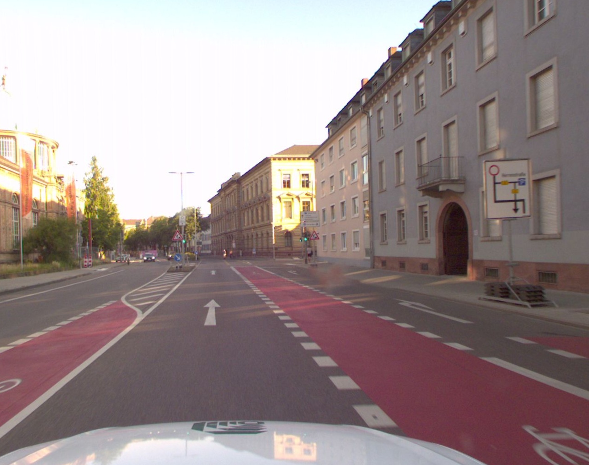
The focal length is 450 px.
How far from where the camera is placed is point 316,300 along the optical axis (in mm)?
13059

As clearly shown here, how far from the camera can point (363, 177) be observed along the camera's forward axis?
113 ft

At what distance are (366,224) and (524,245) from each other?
665 inches

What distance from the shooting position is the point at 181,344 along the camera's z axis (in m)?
6.81

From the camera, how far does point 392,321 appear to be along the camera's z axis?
9554mm

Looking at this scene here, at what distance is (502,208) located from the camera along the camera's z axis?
1306 cm

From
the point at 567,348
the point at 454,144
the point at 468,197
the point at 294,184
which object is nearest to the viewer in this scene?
the point at 567,348

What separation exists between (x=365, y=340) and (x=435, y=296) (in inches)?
319

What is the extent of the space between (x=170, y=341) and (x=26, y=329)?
11.8ft

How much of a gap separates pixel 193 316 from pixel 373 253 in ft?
77.5

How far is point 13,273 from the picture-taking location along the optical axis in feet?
87.7

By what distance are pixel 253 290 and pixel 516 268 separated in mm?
9372

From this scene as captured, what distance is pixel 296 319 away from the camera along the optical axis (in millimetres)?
9518

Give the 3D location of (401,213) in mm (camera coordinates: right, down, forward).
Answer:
(5932, -1063, 27557)

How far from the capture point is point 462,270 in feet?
75.5

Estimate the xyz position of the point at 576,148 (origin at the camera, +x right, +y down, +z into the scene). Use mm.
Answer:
(8042, -2387, 14729)

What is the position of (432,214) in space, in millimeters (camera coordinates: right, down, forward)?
(6598, -815, 23675)

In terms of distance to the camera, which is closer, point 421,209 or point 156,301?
point 156,301

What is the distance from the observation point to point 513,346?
7382 millimetres

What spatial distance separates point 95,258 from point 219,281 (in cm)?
3605

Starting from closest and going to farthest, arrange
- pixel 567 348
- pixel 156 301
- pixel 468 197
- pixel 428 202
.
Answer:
pixel 567 348
pixel 156 301
pixel 468 197
pixel 428 202

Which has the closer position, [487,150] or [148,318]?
[148,318]

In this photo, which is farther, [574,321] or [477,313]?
[477,313]
